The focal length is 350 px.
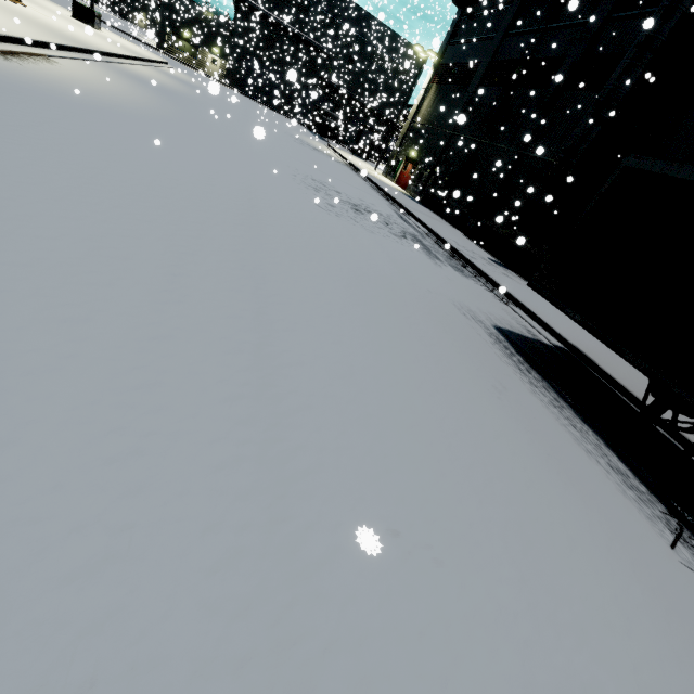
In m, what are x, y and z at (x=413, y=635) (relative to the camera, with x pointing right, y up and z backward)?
(0.40, -1.72, -2.06)

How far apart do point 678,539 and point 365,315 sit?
4.88 m

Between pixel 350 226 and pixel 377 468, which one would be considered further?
pixel 350 226

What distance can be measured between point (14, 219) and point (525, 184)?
2043 centimetres

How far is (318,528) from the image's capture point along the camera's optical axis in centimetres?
233

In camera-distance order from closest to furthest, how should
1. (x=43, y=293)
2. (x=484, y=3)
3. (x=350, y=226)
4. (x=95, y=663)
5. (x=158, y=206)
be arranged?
(x=95, y=663)
(x=43, y=293)
(x=158, y=206)
(x=350, y=226)
(x=484, y=3)

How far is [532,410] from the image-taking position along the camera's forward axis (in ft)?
17.8

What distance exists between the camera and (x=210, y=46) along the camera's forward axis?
4391 cm

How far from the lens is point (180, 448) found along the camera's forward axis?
2369 millimetres

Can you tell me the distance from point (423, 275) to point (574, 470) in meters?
6.08

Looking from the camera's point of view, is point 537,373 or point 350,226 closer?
point 537,373

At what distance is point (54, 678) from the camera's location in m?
1.36

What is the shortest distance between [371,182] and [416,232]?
11.0 m

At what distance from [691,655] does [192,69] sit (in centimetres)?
5755

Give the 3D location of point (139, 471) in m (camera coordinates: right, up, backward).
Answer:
(-1.28, -0.77, -2.14)

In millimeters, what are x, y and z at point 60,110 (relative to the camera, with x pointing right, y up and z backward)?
(-5960, 4924, -7211)

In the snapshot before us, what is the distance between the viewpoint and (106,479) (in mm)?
2018

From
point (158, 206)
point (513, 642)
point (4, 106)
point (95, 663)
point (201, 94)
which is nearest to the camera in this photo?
point (95, 663)

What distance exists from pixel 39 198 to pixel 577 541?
6.99 m

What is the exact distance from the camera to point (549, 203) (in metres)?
16.5

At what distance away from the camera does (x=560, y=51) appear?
1781cm

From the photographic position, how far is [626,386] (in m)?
8.04

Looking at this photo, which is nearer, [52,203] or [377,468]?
[377,468]
